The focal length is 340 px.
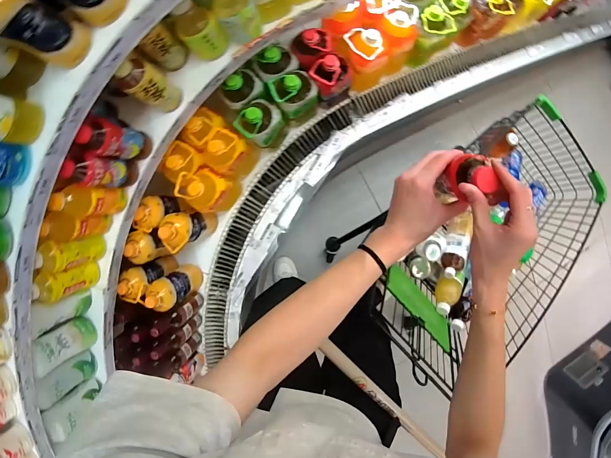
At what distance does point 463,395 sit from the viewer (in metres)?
0.380

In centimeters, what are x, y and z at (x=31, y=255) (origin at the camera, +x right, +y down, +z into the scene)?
(-43.6, 3.0, 41.7)

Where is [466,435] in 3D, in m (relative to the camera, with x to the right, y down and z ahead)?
(0.222, 0.265, 0.356)

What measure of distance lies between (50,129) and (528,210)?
61.3 cm

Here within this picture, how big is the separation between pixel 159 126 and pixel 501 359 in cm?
74.1

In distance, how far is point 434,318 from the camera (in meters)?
0.876

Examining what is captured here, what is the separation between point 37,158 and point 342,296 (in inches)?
18.51

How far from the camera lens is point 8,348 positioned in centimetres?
39.1

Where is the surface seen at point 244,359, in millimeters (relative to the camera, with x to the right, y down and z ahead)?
(-70, 150, 369)

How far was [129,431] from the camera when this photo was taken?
211mm

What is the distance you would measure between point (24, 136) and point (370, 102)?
0.933 meters

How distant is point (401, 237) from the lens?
1.423 ft

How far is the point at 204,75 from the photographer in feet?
2.101

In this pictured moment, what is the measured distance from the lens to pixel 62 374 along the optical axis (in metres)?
0.589

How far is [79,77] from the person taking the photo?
1.177 ft

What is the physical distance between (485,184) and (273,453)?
1.146 ft

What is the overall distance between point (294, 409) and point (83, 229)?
532 millimetres

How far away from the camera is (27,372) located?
1.408 ft
